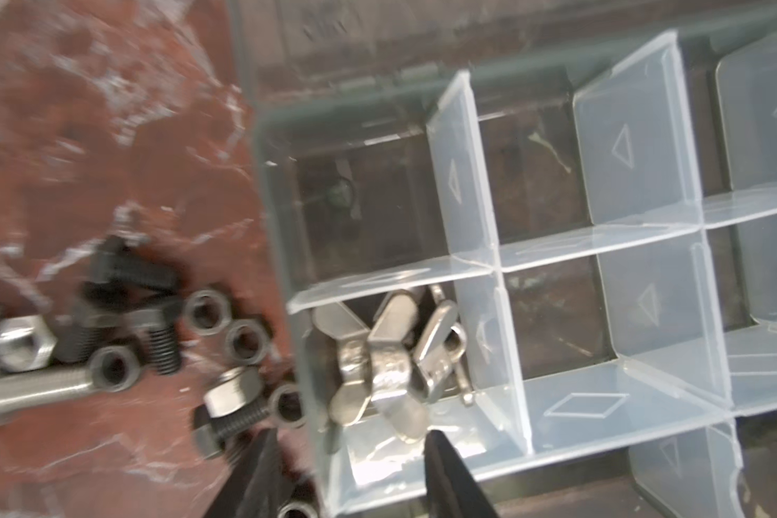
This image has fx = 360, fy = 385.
The gripper should line up with the black screw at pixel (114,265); which way should it move sideways?
A) right
B) left
B) left
camera fixed. does the silver nut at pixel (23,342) move left or right to get centred horizontally?
A) right
B) left
A) right
Would a 10 centimeters advance of the gripper leave its fingertips short of the spot where they're even with the silver nut?
A) No
B) Yes
A) No
Is advancing the gripper 3.5 centimeters too little to take its fingertips up to the black screw?
A) Yes
B) No
A) Yes
